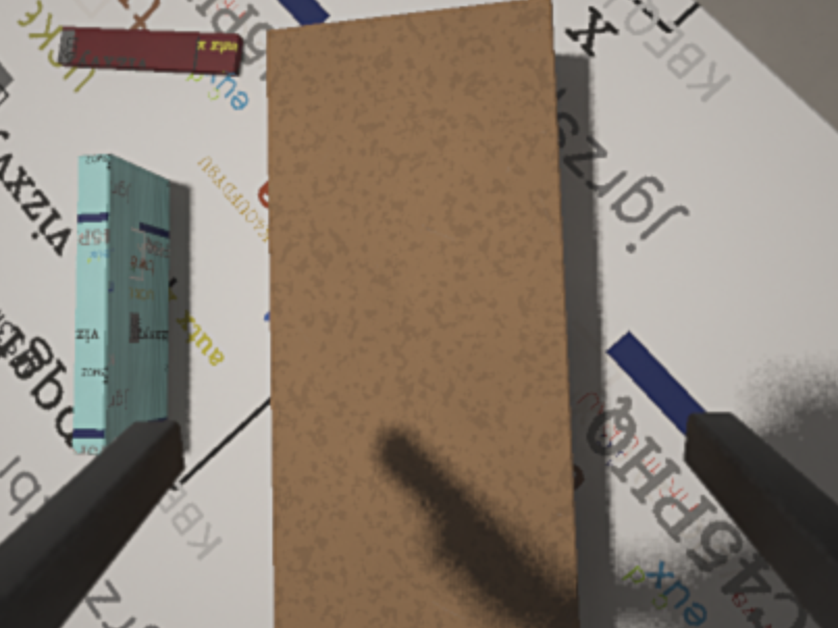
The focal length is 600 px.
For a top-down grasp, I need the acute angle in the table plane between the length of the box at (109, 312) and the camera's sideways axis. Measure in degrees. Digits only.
89
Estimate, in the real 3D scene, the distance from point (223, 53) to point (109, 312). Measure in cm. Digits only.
13
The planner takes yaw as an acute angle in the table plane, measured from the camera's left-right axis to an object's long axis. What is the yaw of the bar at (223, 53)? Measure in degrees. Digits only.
7
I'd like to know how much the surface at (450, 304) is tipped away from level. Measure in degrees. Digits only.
0
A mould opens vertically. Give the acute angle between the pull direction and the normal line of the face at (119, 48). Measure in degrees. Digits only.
0
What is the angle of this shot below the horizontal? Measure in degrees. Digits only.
78
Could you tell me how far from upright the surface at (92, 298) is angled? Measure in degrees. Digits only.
90
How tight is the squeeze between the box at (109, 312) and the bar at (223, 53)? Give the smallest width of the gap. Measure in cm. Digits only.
5
